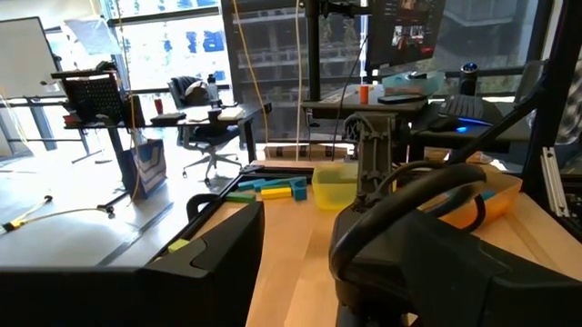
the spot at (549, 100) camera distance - 60 cm
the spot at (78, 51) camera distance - 346 cm
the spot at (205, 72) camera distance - 358 cm
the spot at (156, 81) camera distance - 366 cm
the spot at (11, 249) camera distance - 217 cm
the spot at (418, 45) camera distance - 123 cm
